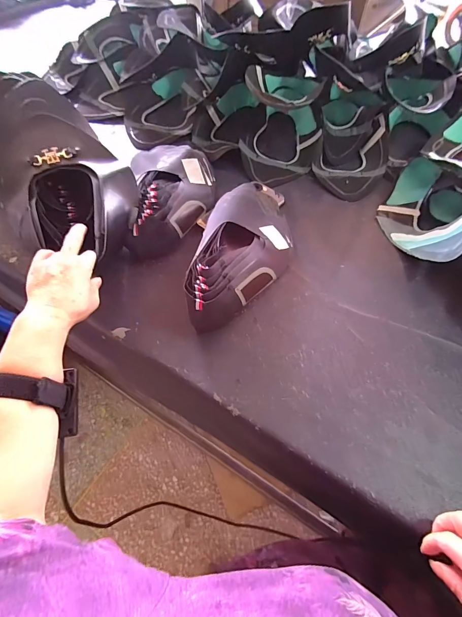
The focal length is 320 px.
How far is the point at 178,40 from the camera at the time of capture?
69.6cm

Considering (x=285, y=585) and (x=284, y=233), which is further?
(x=284, y=233)

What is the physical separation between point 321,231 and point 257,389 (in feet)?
1.02

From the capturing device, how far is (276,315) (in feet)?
1.48

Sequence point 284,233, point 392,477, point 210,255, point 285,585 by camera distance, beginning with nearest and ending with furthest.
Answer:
point 285,585 < point 392,477 < point 210,255 < point 284,233

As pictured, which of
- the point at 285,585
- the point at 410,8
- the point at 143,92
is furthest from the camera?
the point at 143,92

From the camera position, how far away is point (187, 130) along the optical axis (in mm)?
702

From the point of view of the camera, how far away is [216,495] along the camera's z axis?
3.150 ft

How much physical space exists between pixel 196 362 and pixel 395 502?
25.8cm

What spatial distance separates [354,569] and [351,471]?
186 mm

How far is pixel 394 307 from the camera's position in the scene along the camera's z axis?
0.47 m

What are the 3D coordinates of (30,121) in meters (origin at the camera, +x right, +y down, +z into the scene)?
(-0.291, -0.272, 0.473)

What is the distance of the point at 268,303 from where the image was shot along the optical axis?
0.46 meters

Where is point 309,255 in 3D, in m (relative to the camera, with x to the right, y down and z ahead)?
(0.126, -0.084, 0.517)

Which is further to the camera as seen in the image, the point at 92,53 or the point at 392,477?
the point at 92,53

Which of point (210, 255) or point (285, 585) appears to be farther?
point (210, 255)

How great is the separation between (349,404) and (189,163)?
1.518ft

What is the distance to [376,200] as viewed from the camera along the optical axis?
60.1 cm

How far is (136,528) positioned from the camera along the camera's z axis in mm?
915

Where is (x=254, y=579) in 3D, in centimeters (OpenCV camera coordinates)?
(1.6, 18.6, 22.3)

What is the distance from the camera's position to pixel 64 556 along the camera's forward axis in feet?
0.65

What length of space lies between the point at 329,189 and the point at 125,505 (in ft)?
3.27

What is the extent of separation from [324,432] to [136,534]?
81.9cm
